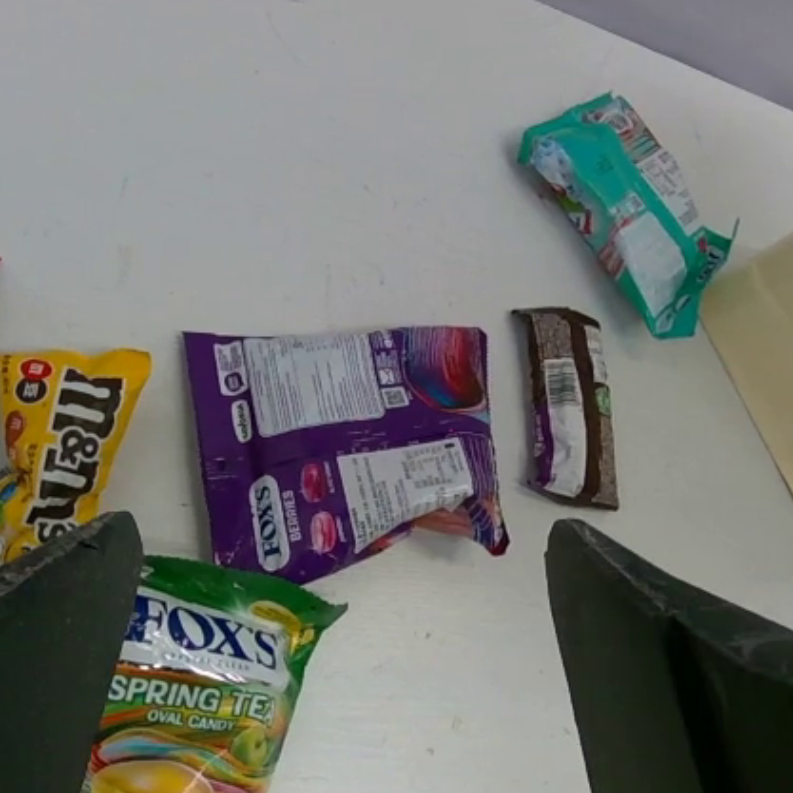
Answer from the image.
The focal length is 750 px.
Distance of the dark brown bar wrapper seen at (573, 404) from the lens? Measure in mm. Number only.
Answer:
424
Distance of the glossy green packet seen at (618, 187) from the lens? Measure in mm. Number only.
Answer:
470
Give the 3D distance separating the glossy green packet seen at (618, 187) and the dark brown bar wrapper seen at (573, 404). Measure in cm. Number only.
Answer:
15.4
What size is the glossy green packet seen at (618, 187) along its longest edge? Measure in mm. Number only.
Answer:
150
